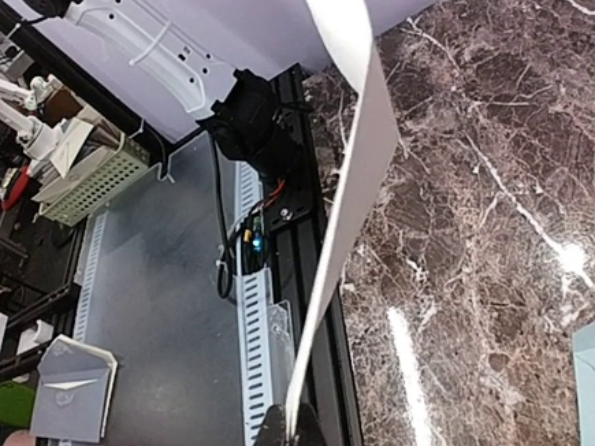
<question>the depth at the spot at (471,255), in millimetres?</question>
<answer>403mm.</answer>
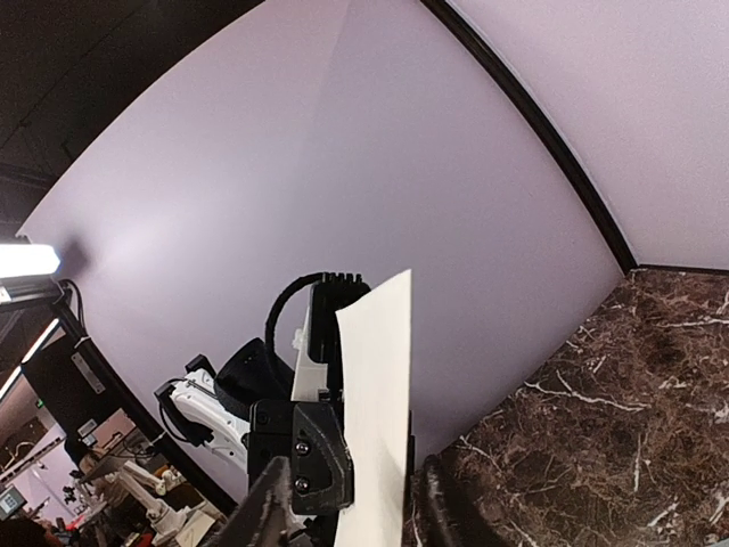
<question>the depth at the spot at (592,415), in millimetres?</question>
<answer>480mm.</answer>
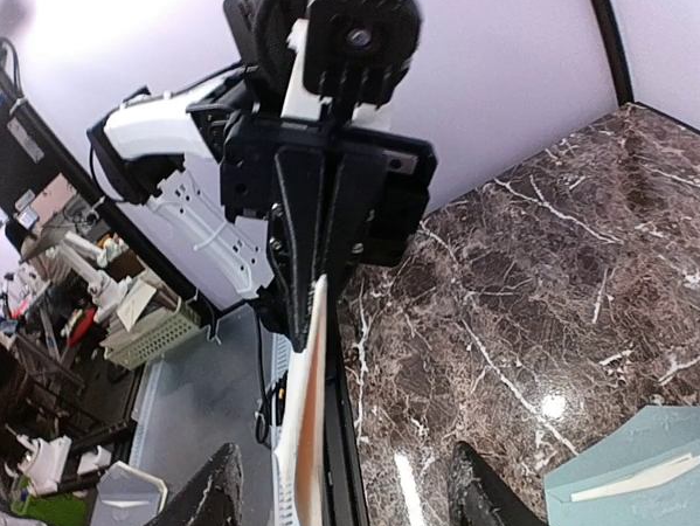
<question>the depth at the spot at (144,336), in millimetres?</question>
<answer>816mm.</answer>
